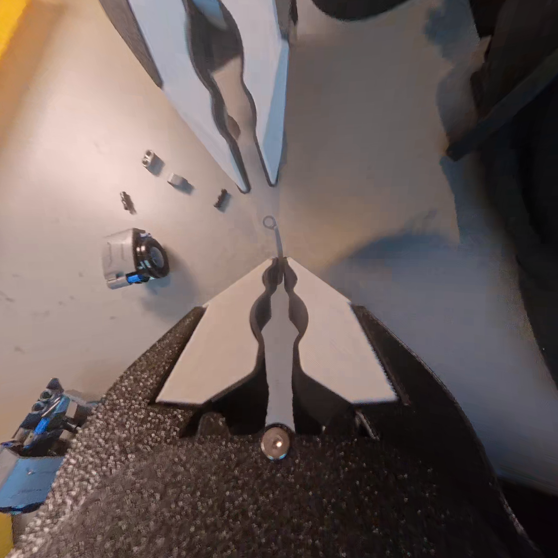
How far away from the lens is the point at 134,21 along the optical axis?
0.400 ft

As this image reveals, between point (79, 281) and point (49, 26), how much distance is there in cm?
26.3

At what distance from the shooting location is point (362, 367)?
2.83 inches

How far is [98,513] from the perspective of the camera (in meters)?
0.042

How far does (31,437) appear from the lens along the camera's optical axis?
6.27 inches

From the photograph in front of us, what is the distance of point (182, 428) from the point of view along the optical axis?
0.057 m

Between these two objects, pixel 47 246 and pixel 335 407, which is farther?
pixel 47 246

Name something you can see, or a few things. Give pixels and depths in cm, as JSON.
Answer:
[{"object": "grey desk", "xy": [67, 183], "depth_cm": 22.6}, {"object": "blue-grey assembly", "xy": [35, 444], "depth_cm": 16.1}]

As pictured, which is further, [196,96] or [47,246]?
[47,246]

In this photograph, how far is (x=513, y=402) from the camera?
16.0 cm

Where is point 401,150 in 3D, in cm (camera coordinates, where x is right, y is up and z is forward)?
(9.7, 10.0, 19.8)

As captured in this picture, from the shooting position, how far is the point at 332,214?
196mm

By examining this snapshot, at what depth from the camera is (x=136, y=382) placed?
6.8cm

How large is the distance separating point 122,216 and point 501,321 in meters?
0.302

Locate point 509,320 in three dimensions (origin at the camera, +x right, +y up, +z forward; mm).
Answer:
(160, -29, 169)

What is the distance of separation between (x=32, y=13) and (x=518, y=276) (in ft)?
1.644

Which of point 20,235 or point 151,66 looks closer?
point 151,66

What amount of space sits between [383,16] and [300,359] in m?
0.302
